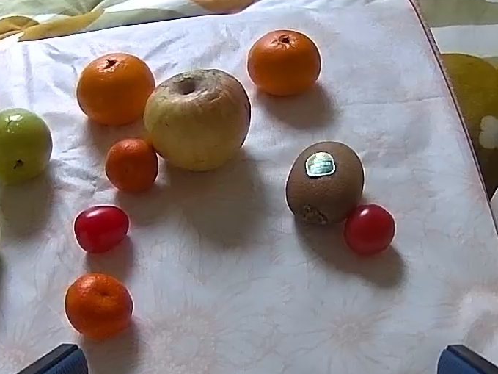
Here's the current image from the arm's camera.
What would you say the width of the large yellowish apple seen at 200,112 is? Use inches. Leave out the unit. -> 2.7
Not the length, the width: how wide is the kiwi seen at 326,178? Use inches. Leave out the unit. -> 1.9
